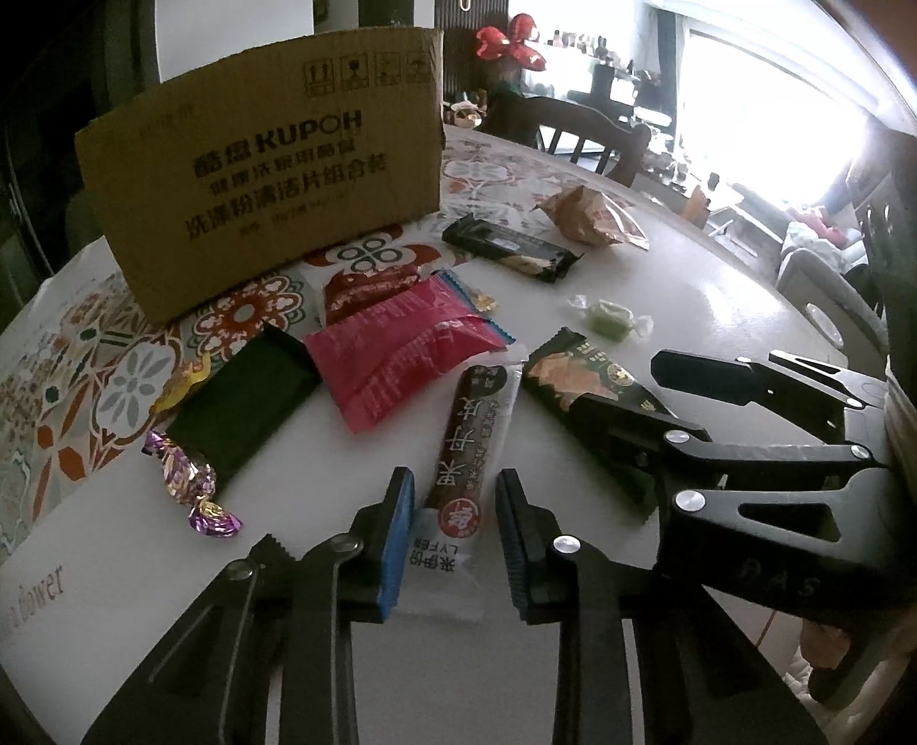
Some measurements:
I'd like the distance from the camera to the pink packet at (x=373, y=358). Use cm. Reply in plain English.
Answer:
The distance from the camera to the pink packet at (x=373, y=358) is 13.8 cm.
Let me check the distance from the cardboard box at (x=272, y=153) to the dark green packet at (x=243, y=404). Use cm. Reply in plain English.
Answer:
The direct distance between the cardboard box at (x=272, y=153) and the dark green packet at (x=243, y=404) works out to 14.1 cm.
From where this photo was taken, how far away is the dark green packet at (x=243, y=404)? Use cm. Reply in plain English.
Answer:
The dark green packet at (x=243, y=404) is at a depth of 13.6 cm.
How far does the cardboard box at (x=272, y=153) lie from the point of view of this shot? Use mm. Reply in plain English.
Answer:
The cardboard box at (x=272, y=153) has a depth from the camera of 147 mm.
